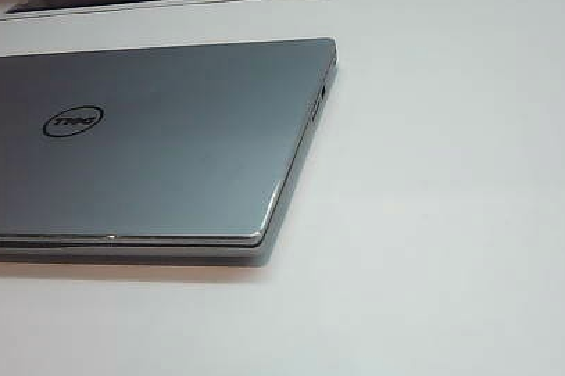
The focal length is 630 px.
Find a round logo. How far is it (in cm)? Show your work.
Position in the image: (77, 118)
Edge pixels: (43, 131), (102, 111)
Apparent span = √((102 − 43)² + (131 − 111)²) = 62 px
True span ≈ 4.0 cm
Depth = focal length × true span ÷ apparent span = 630 × 4.0 ÷ 62 = 40.6 cm
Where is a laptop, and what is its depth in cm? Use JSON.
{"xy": [132, 153], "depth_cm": 38.0}
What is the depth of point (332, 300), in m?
0.287
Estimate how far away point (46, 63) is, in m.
0.517
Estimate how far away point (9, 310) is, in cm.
31.4
